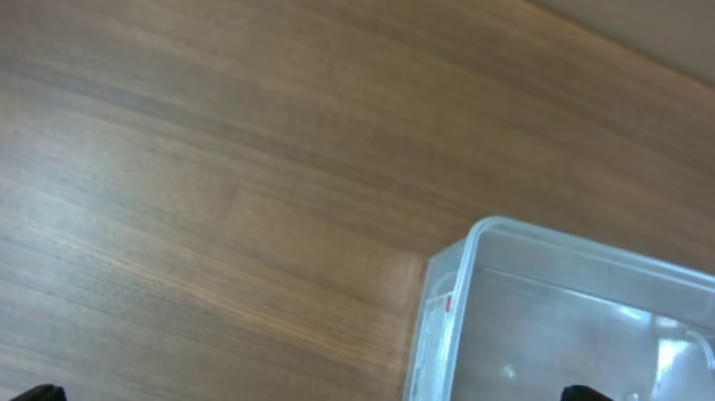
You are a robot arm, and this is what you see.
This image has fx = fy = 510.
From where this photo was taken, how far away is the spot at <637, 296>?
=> 0.441 m
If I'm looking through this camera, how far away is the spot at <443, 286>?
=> 0.384 m
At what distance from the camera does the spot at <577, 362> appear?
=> 0.439 m
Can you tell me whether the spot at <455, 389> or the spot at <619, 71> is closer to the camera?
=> The spot at <455, 389>
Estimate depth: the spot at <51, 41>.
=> 0.399 m
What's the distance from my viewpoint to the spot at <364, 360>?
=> 0.395 m
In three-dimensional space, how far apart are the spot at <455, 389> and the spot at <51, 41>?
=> 0.429 m
